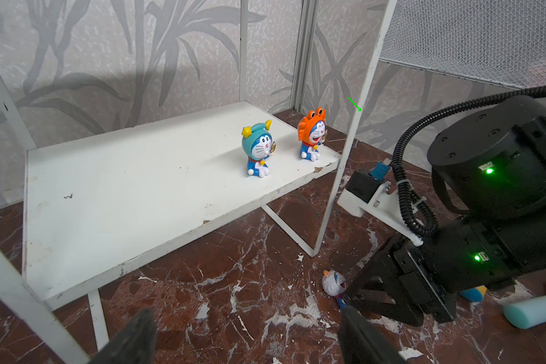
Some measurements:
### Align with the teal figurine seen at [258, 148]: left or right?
right

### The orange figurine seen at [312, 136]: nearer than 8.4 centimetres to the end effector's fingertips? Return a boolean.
false

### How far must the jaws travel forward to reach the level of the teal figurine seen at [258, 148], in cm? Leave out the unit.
15

